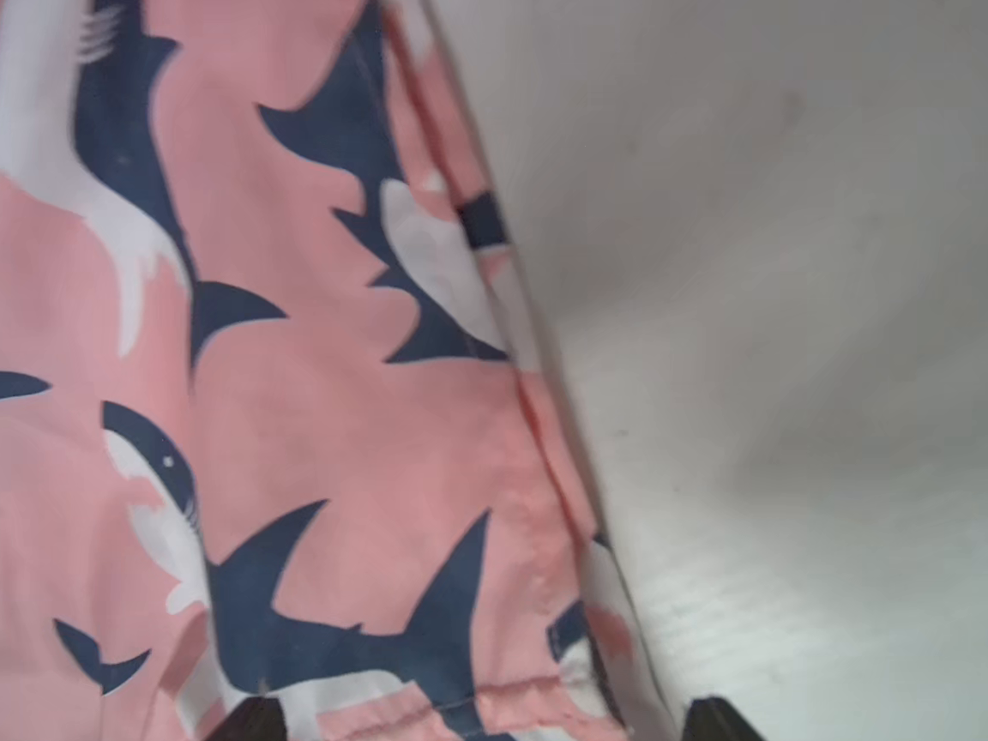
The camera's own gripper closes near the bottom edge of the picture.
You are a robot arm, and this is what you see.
the leg hem at (457, 709) L-R distance from jaws: left by 7 mm
measured depth of the leg hem at (457, 709): 159 mm
